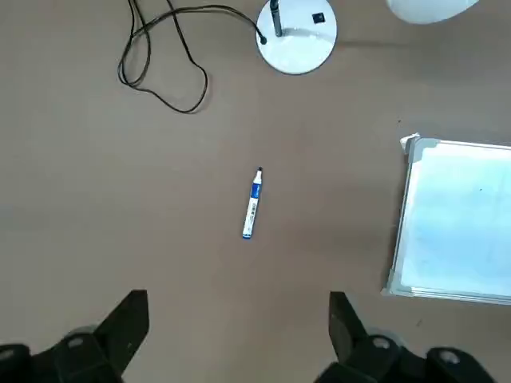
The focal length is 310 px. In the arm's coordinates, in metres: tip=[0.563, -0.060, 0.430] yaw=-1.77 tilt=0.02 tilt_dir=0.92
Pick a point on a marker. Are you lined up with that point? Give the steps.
Marker: at (253, 203)
Spot straight below the gripper: (260, 195)
Offset right in the image ~ -0.013 m
Offset up in the image ~ -0.013 m
Image right, in the arm's axes = (cos(yaw), sin(yaw)) = (cos(-1.77), sin(-1.77)) = (-0.198, -0.980)
Image up, in the arm's axes = (-sin(yaw), cos(yaw)) = (0.980, -0.198)
Move = offset right * image right + offset up * image up = -0.013 * (-0.198, -0.980) + (-0.013) * (0.980, -0.198) = (-0.010, 0.015) m
Goal = tip + move = (0.563, -0.060) + (-0.010, 0.015) = (0.553, -0.045) m
Distance to move = sqrt((-0.010)**2 + 0.015**2) = 0.018 m
Lined up (within 0.02 m)? 0.018 < 0.02, so yes
